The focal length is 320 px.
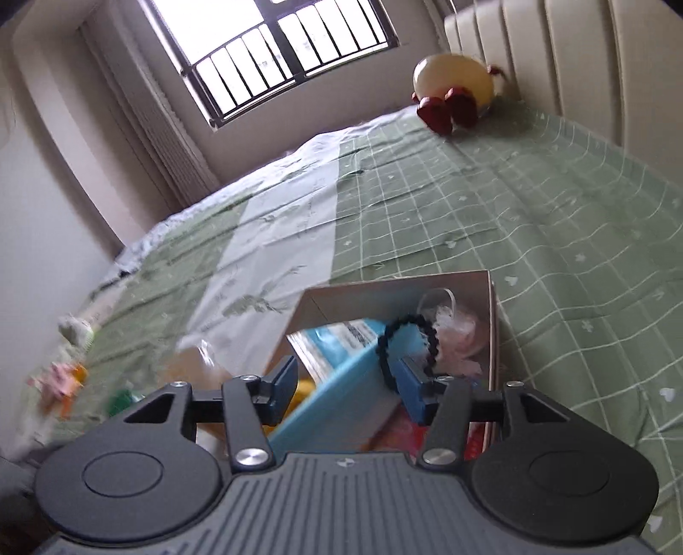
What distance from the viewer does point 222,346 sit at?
17.62 inches

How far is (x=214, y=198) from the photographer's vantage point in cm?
124.3

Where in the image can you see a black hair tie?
(408, 346)

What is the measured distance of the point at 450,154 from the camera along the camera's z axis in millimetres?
598

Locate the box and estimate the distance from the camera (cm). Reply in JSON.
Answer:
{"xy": [491, 308], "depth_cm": 23.3}

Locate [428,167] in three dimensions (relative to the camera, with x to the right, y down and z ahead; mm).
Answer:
(167, -248, 592)

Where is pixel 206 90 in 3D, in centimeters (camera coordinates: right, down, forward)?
(-97.0, -140.0, 174.8)

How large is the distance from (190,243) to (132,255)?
0.651 metres

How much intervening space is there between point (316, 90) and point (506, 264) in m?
1.918

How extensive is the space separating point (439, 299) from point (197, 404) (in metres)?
0.239

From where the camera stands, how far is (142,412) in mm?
66

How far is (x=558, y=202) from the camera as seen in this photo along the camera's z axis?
36.1 centimetres

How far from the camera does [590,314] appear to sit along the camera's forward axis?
0.238 m

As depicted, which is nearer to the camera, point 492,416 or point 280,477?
point 280,477

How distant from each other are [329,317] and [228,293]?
11.77 inches

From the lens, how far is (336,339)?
0.233 metres

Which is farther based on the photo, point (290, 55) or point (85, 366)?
point (290, 55)

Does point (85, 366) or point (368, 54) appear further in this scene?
point (368, 54)

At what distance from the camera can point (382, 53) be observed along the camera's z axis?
1560mm
